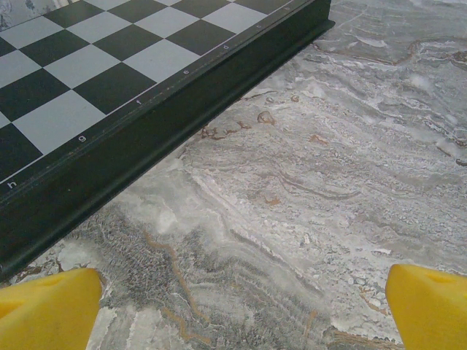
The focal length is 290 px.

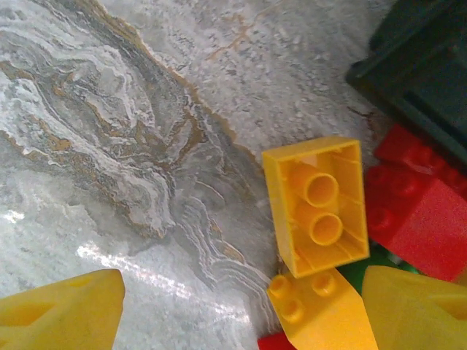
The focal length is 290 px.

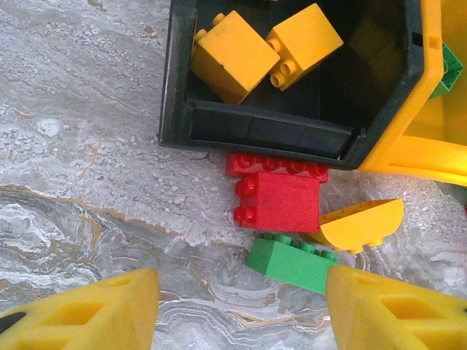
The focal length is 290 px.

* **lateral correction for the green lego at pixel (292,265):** Right.
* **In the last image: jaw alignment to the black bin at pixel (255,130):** 0.01m right and 0.03m up.
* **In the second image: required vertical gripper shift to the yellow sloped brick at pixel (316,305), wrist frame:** 0.02m down.
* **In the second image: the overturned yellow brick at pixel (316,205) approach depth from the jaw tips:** 0.02m.
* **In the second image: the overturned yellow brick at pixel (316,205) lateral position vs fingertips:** 0.03m right.
